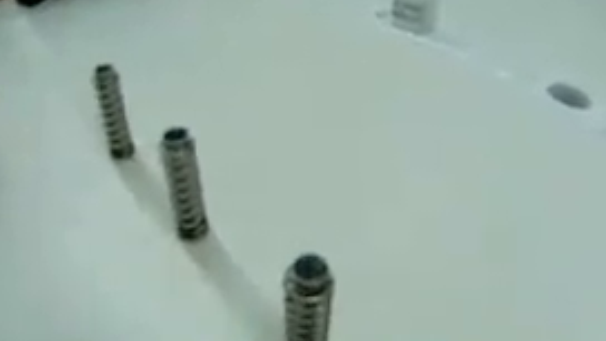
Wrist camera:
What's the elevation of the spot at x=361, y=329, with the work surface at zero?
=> It's 0 mm up.
